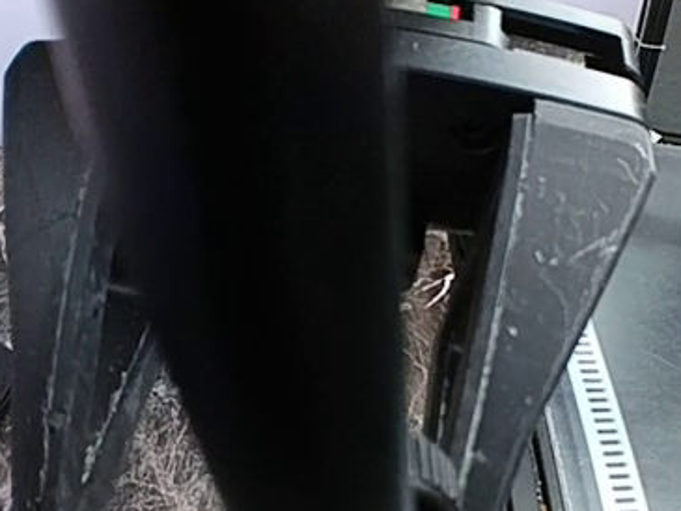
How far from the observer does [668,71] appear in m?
3.070

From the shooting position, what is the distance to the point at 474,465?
7.7cm

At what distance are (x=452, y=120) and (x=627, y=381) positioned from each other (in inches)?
19.83

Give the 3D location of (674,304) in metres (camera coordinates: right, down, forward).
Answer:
(0.344, 0.046, 0.598)

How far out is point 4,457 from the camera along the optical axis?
45.0cm

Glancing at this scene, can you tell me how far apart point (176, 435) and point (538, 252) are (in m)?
0.445

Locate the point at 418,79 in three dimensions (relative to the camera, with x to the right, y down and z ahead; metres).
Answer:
(0.011, -0.025, 0.089)

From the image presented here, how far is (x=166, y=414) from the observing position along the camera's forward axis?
1.607 ft

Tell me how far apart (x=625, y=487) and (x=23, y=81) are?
48.2 centimetres

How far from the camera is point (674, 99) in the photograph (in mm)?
2805

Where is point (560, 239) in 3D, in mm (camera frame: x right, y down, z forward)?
(30, -2, 83)

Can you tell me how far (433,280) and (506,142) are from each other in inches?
20.79

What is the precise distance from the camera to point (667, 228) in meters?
0.702

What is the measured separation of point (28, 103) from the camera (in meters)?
0.087

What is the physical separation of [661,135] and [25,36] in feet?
3.151

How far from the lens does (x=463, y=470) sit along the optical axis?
0.253 ft

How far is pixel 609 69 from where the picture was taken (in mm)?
102
